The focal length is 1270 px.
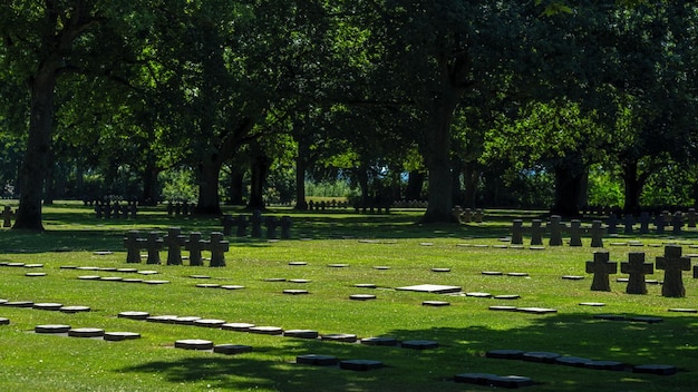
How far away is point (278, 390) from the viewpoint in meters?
12.0

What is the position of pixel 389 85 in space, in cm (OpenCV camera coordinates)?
(191, -521, 5947)

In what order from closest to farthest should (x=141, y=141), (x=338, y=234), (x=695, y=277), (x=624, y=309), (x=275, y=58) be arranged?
(x=624, y=309) < (x=695, y=277) < (x=338, y=234) < (x=275, y=58) < (x=141, y=141)

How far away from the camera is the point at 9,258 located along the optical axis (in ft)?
104

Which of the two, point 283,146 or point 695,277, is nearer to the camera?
point 695,277

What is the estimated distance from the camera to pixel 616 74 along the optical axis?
53.7m

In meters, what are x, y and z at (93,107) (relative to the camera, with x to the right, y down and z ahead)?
(-11.24, -3.89, 55.59)

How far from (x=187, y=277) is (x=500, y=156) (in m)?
52.5

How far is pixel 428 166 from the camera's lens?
6006cm

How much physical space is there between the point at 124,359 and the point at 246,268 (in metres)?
15.2

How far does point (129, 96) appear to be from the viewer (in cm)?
5106

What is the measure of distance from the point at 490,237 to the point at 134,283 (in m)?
24.5

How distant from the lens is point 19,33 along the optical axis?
1886 inches

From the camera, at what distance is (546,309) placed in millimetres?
20516

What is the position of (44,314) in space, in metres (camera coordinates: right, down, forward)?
(-4.47, 1.74, 18.56)

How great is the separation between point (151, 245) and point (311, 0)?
102 feet

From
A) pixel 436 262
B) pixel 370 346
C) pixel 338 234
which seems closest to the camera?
pixel 370 346

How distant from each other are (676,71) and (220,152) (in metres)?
26.3

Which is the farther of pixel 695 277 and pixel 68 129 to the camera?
pixel 68 129

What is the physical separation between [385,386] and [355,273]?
16135 mm

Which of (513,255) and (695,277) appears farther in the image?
(513,255)

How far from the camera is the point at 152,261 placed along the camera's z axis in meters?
30.6

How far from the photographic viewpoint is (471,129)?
67750 millimetres
